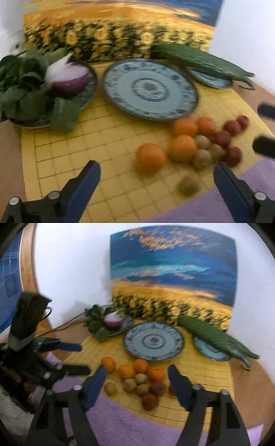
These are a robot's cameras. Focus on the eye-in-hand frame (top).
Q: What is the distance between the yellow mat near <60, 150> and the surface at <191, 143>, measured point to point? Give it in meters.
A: about 0.162 m
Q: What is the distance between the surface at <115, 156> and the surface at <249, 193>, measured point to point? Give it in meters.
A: about 0.153 m
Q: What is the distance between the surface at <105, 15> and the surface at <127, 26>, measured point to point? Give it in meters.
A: about 0.056 m
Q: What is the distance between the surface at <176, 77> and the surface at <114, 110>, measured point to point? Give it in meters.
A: about 0.155 m
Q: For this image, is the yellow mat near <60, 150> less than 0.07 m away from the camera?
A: no
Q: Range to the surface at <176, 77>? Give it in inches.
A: about 12.4 in
